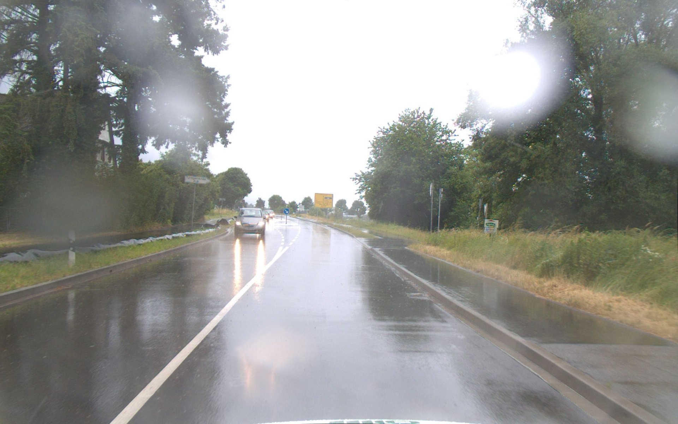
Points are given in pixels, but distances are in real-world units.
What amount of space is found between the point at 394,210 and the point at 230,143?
130 feet

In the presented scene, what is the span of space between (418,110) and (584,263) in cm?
5793

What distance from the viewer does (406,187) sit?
64.7 metres

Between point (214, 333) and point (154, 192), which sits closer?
point (214, 333)

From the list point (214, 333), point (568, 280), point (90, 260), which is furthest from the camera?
point (90, 260)

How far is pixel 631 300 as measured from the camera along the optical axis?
30.0ft

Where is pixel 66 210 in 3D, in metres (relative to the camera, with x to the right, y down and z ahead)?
(-12.64, 0.09, 25.95)

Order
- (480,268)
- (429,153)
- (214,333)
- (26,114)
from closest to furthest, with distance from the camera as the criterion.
(214,333) < (480,268) < (26,114) < (429,153)

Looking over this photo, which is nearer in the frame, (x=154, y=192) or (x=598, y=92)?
(x=154, y=192)

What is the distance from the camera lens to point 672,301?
839 cm

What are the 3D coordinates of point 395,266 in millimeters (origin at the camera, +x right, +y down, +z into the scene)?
(1563, 1714, 17553)

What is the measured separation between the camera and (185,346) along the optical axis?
20.8ft

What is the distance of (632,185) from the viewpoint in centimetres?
3455

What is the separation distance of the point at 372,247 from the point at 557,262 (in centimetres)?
1398

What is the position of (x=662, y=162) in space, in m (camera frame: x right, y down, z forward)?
(20.98, -2.91, 37.65)

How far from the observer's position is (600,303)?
9.00 meters

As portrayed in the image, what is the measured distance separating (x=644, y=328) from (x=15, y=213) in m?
25.9

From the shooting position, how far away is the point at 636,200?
115 ft

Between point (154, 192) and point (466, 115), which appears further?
point (466, 115)

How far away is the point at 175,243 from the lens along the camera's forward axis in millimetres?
21578

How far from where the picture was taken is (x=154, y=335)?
7.02 meters

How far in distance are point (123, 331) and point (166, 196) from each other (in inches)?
346

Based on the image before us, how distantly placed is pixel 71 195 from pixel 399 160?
146ft
